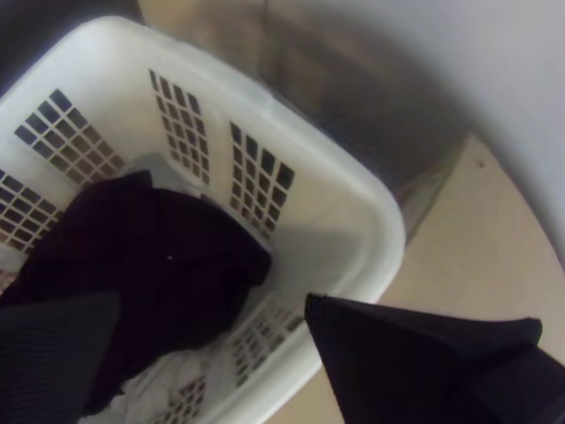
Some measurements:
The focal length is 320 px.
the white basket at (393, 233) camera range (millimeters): 215
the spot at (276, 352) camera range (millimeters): 200
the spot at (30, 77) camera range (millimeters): 253
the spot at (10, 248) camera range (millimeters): 351
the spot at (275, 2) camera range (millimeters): 499
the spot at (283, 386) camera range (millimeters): 182
